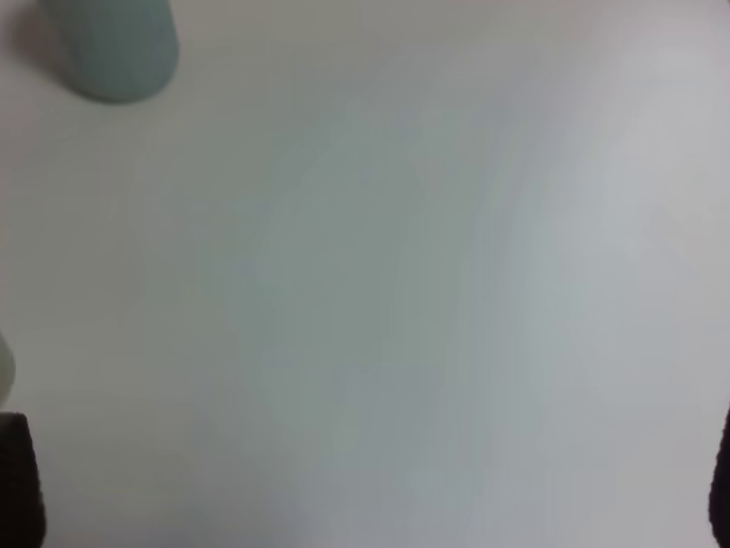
> Is distance camera to pixel (x=382, y=239) smaller than 0.52 m? True or false?
True.
> Camera-wise, pixel (x=11, y=188) or pixel (x=227, y=528), which is closer? Answer in a sentence.
Of pixel (x=11, y=188) and pixel (x=227, y=528), the camera is closer to pixel (x=227, y=528).
> the depth at pixel (x=481, y=193)? Roughly is fine. Answer in a sentence.
From where the picture was taken, pixel (x=481, y=193) is about 0.42 m away.
> Could you figure out which of pixel (x=410, y=60) and pixel (x=694, y=326) is farther away? Answer in a sentence.
From the camera's viewpoint, the farther of pixel (x=410, y=60) and pixel (x=694, y=326) is pixel (x=410, y=60).
> What depth would a depth sensor at the camera report for pixel (x=318, y=22)? Roughly is fine. Answer in a sentence.
The distance between the lens and pixel (x=318, y=22) is 0.50 m.
> From pixel (x=694, y=326), how far is pixel (x=382, y=239)? Roughly is fine. Answer in a sentence.
The distance of pixel (x=694, y=326) from pixel (x=382, y=239) is about 0.15 m.
> How much distance lies between pixel (x=410, y=60) and pixel (x=481, y=193), point to point? Roughly is fine. Answer in a sentence.
The distance separating pixel (x=410, y=60) and pixel (x=481, y=193) is roughly 0.11 m.
